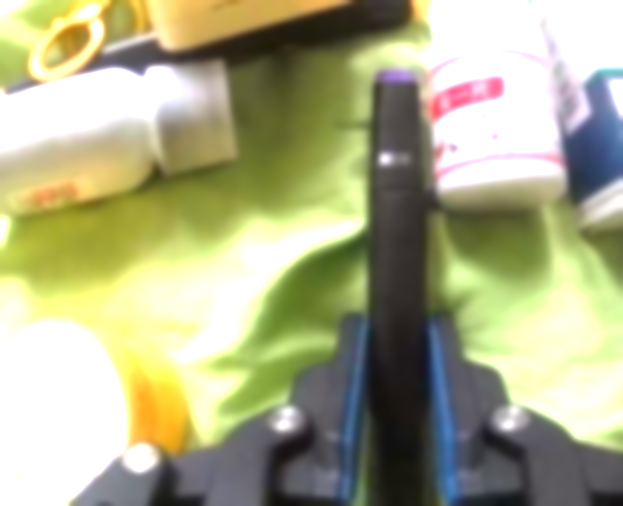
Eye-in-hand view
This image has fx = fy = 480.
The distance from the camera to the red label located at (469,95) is 0.103 metres.
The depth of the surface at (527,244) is 0.118 metres.
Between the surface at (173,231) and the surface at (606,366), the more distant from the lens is the surface at (173,231).
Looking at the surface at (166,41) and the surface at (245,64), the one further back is the surface at (245,64).
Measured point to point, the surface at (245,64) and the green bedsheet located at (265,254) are 0.060 metres apart.
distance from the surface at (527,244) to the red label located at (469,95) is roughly 0.044 metres
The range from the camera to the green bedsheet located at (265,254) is 0.116 metres.
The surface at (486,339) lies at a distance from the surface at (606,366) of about 0.033 metres.
